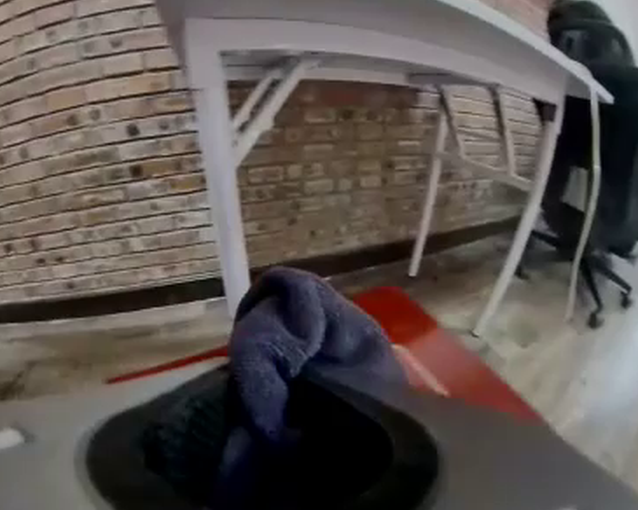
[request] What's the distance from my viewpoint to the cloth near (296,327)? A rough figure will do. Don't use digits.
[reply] ten centimetres
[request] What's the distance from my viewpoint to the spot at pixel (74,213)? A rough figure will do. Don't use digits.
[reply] fifty-nine centimetres
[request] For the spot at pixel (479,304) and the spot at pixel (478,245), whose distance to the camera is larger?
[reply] the spot at pixel (478,245)
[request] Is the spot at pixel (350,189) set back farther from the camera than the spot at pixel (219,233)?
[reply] yes
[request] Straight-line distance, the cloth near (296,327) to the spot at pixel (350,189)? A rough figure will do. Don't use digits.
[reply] eighty-nine centimetres
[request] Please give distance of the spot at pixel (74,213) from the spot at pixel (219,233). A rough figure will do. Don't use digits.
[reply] sixty-nine centimetres
